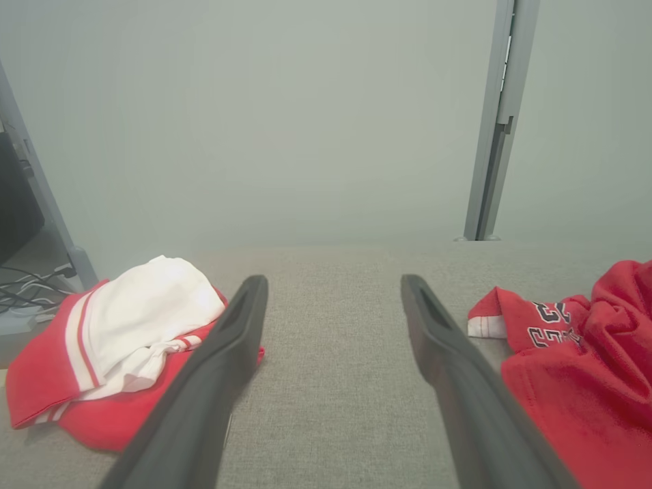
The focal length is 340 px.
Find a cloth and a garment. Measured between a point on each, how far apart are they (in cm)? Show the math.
Cloth: pixel (89, 378), depth ≈ 24.9 cm
Garment: pixel (632, 381), depth ≈ 19.7 cm
Difference across the image ≈ 36.7 cm
Depth difference = 24.9 - 19.7 = 5.2 cm
Total distance = √(difference across the image² + depth difference²) = √(36.7² + 5.2²) = 37.1 cm
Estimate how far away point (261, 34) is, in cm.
60.1
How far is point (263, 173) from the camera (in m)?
0.728
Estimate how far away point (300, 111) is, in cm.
66.4
